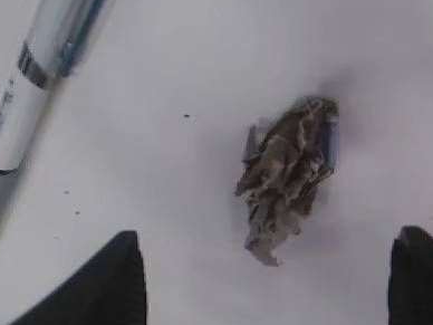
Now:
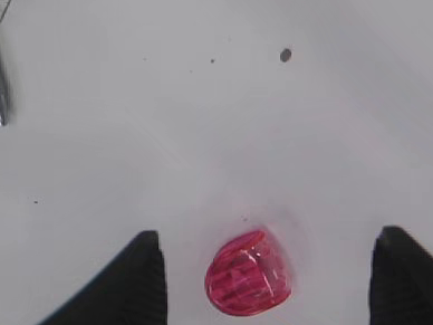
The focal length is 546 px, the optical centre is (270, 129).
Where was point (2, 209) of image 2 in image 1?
[124, 120]
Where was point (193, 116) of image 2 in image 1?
out of view
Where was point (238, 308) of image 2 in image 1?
out of view
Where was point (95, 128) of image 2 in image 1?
[318, 6]
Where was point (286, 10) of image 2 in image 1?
out of view
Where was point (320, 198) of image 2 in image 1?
out of view
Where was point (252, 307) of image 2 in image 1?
out of view
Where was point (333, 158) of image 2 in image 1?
out of view
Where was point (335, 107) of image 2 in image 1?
out of view
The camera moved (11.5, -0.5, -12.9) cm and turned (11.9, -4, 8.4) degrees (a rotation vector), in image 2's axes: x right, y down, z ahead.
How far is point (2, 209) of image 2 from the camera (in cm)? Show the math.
Match in image 1: (124, 120)
Lens distortion: small
Corrected for the turn = (124, 120) rotated by (-11.9, 4, -8.4) degrees = (170, 253)
Disparity in x = 170 - 2 = 168 px
Pixels from centre = 170 - 270 = -100 px
Depth = (focal length × move right - pixels from centre × move ahead) / disparity = (546 × 11.5 - (-100) × (-12.9)) / 168 = (6279 - 1290) / 168 = 4989 / 168 = 29.7 cm
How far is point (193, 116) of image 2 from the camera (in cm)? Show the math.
Match in image 1: out of view, so can't triangulate
Depth ≈ 28.5 cm
